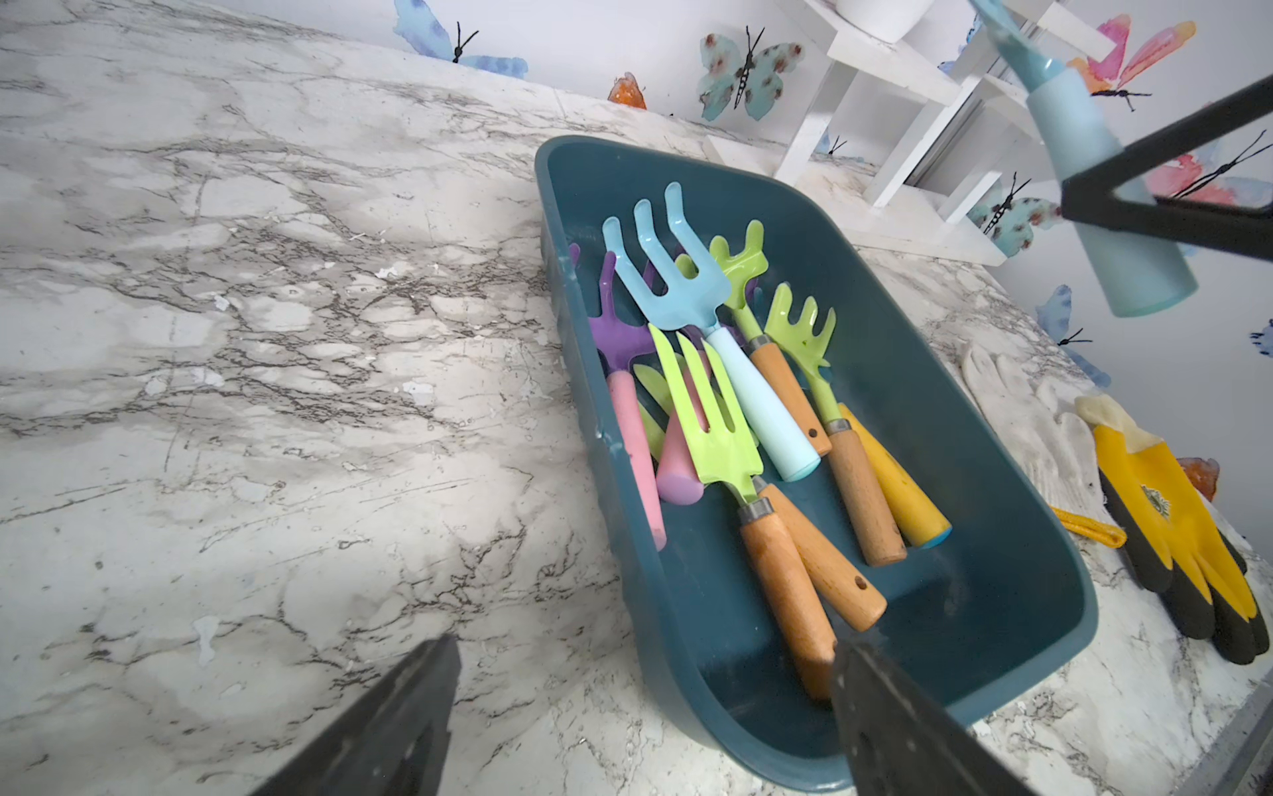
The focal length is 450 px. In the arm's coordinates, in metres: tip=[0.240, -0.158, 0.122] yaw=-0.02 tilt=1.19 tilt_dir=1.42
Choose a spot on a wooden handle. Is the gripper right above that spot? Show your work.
Wooden handle: pixel (855, 598)
Spot straight below the gripper: (552, 726)
Error right in the image ≈ 0.129 m
Error up in the image ≈ 0.048 m
Image right, in the arm's axes = (cos(yaw), sin(yaw)) = (cos(-0.02), sin(-0.02)) = (1.000, -0.020)
Image up, in the arm's axes = (-sin(yaw), cos(yaw)) = (0.020, 1.000)
Move = error right × image right + error up × image up = 0.129 × (1.000, -0.020) + 0.048 × (0.020, 1.000) = (0.130, 0.045) m
New position = tip + move = (0.240, -0.158) + (0.130, 0.045) = (0.370, -0.113) m
Distance to move = √(0.130² + 0.045²) = 0.138 m
Lined up (within 0.02 m)? 0.138 ≥ 0.02, so no
